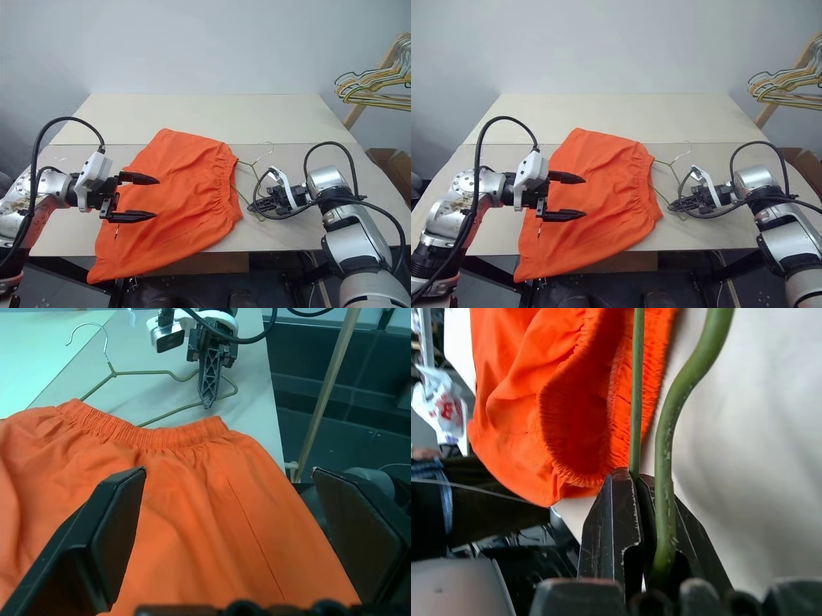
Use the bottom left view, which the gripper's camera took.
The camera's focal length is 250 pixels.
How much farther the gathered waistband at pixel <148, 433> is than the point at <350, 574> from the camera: 24.4 cm.
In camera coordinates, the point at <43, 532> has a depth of 24.9 cm.
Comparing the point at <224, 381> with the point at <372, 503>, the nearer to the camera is the point at <372, 503>.
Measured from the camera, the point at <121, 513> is 7.6 cm away.
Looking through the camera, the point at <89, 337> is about 57.8 cm away.
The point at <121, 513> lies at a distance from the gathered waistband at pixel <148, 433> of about 25.7 cm.
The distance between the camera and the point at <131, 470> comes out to 9.7 cm.
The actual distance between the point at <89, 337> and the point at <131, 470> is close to 60.8 cm.
